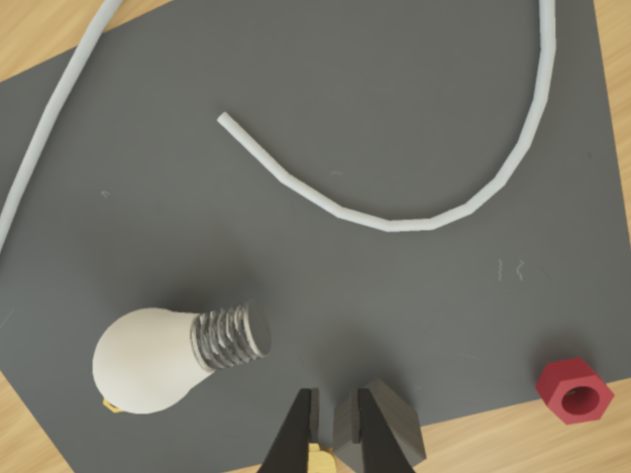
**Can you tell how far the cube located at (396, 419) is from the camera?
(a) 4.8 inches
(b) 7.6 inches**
b

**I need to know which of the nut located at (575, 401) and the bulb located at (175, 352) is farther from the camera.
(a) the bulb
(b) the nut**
b

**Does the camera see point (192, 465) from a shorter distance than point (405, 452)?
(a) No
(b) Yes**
a

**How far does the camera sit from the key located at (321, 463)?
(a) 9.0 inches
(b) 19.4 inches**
a

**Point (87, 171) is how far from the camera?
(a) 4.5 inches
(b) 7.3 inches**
b

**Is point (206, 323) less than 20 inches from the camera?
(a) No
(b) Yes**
b

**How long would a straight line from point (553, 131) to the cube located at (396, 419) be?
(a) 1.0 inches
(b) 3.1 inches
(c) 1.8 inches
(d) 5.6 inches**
d

